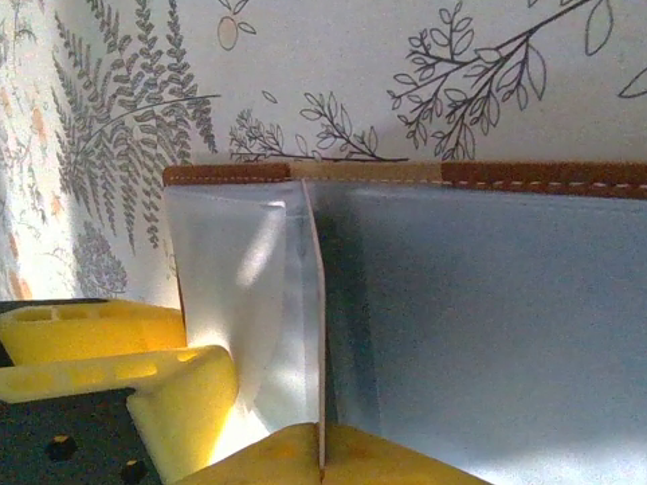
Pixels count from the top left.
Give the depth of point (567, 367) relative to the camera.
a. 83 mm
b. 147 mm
a
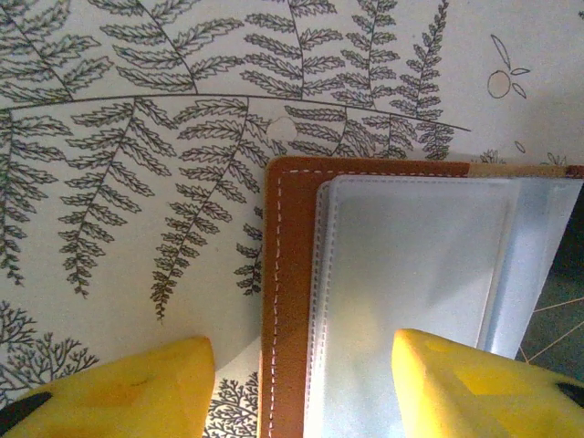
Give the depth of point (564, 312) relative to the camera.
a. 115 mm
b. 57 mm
a
